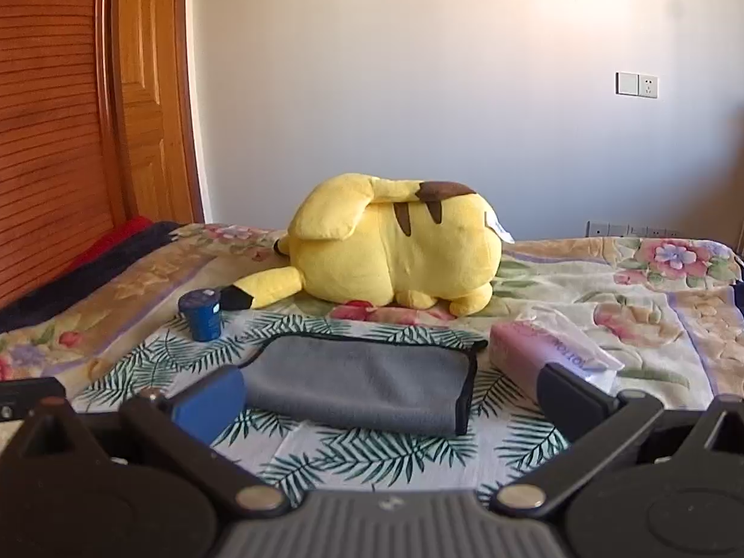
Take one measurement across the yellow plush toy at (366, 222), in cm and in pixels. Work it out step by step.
Actual span ≈ 21.8 cm
Edge pixels: (364, 300), (368, 176)
Span in pixels = √((368 − 364)² + (300 − 176)²) = 124 px
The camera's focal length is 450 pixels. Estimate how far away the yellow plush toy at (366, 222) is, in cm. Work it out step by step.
Distance = focal length × actual span ÷ span in pixels = 450 × 21.8 ÷ 124 = 79.1 cm
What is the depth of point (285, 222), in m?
2.01
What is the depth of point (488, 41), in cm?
149.9
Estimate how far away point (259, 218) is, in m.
2.03
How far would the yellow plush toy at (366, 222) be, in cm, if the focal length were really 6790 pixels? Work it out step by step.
Distance = focal length × actual span ÷ span in pixels = 6790 × 21.8 ÷ 124 = 1193.7 cm
